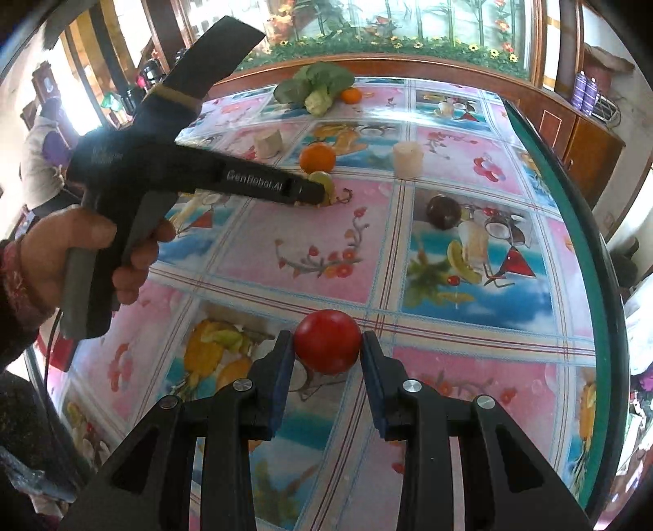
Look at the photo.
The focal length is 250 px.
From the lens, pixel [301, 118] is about 0.342 metres away.
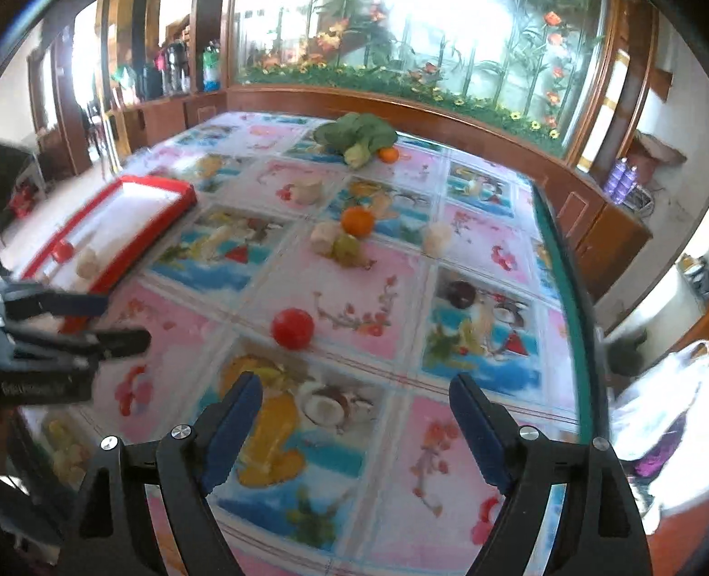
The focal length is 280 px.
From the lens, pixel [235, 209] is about 0.315 metres away.
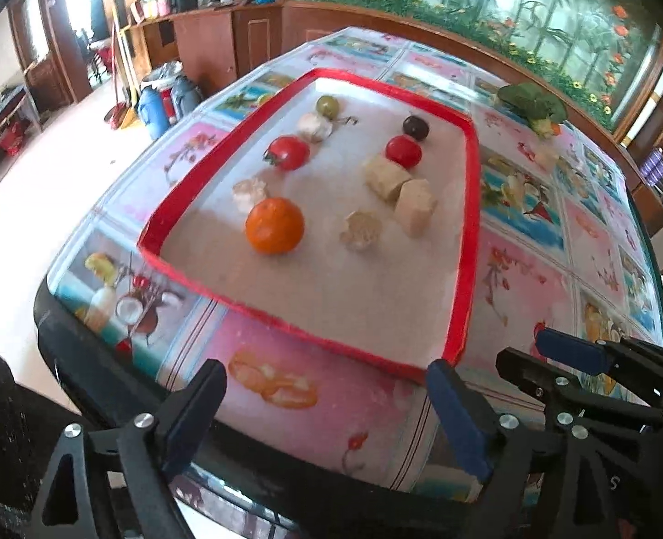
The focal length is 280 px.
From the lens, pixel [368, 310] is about 0.170 metres away.
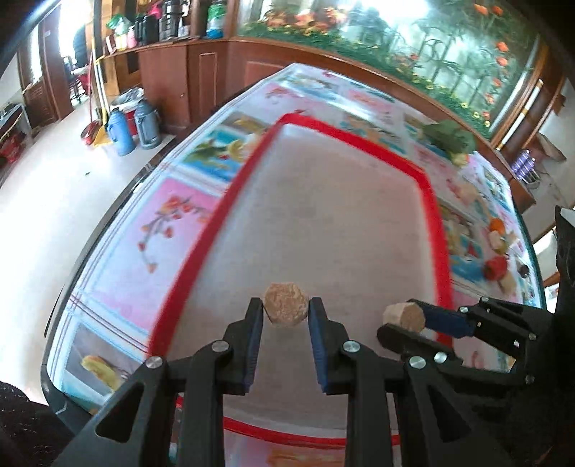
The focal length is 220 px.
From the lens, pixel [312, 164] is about 0.230 metres away.
